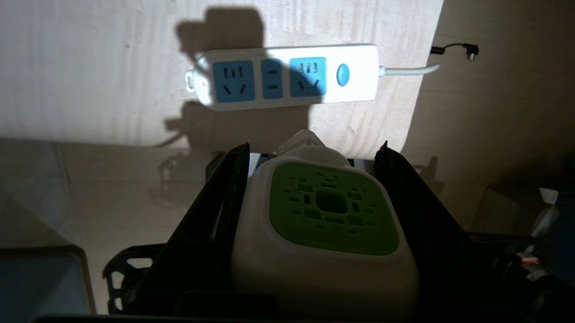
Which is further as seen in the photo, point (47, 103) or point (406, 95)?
point (406, 95)

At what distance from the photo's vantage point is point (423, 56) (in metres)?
0.305

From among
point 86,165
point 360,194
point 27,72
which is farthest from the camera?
point 86,165

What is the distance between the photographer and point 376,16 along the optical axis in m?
0.283

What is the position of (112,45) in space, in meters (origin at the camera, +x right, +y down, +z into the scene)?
(-0.152, -0.103, 0.250)

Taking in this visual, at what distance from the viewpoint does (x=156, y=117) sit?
27.6 cm

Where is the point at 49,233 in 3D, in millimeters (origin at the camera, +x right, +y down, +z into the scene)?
(-907, 259, 1097)

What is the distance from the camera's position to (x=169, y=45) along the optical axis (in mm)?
258

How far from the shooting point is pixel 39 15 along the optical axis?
0.234m

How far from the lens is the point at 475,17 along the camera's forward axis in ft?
3.394

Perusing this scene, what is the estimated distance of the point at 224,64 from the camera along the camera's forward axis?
0.811 feet

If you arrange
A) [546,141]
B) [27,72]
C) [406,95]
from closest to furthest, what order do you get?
1. [27,72]
2. [406,95]
3. [546,141]

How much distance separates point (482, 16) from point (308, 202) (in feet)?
4.235

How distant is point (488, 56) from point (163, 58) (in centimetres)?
124.5

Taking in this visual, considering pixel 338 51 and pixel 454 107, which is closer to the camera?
pixel 338 51

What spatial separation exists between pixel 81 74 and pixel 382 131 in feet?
0.975

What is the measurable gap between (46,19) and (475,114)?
1.333 m

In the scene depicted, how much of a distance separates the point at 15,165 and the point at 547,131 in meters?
2.056

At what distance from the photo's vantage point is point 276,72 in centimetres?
25.6

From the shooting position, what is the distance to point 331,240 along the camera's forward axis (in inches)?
3.02

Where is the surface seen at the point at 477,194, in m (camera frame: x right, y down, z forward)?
(0.860, 0.131, 1.314)

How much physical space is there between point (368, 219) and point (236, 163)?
5.6cm
